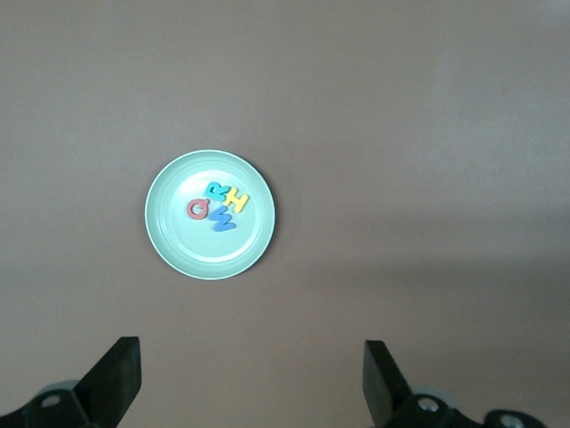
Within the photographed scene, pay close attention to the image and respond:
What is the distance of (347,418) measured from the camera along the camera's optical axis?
0.639m

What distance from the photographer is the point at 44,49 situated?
579 mm

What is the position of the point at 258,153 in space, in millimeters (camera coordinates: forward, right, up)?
(598, -42, 95)

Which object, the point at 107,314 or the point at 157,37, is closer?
the point at 157,37

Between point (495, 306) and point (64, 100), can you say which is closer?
point (64, 100)

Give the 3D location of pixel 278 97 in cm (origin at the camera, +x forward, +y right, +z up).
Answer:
(59.0, -1.1, 18.0)

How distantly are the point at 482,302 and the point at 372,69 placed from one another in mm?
414

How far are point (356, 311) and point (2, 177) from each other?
24.06 inches

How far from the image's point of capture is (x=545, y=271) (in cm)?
62.0

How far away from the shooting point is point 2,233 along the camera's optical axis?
0.603m

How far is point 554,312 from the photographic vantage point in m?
0.627

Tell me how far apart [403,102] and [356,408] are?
506 mm

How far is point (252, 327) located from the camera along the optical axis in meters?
0.623

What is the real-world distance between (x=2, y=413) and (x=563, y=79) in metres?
1.063

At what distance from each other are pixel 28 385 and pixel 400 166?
71.5 cm

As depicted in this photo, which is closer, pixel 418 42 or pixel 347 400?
pixel 418 42

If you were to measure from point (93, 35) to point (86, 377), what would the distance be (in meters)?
0.613

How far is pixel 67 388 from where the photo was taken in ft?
0.357

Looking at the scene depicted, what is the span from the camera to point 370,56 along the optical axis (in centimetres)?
58.6

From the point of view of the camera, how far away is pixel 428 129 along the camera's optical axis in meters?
0.596

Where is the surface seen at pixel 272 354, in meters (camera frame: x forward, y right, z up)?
(0.627, -0.021, -0.233)
